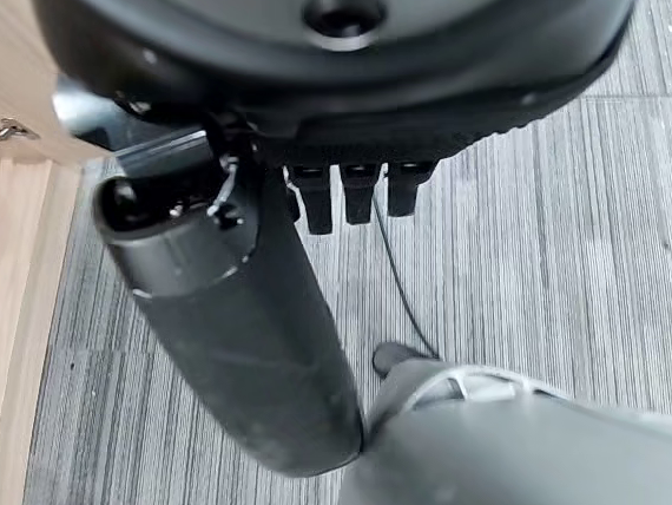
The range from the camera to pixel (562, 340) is 558 millimetres.
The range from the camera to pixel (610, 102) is 640 millimetres.
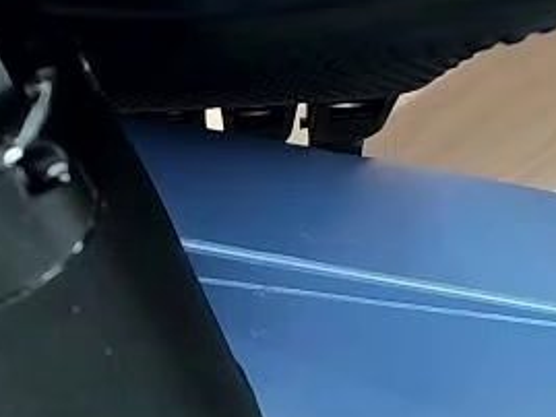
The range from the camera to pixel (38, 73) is 53 millimetres.
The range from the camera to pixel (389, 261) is 108 millimetres.
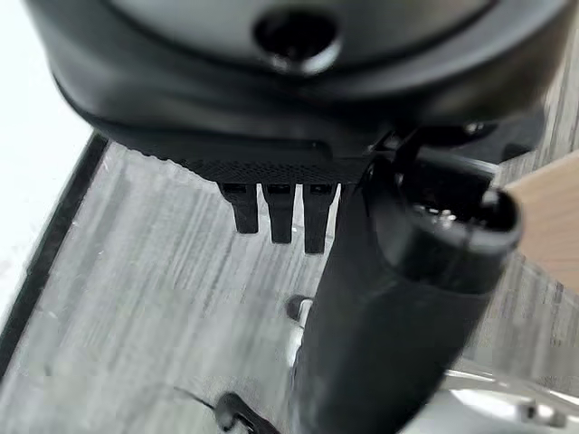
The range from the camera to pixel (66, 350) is 549 millimetres.
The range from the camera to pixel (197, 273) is 577 millimetres.
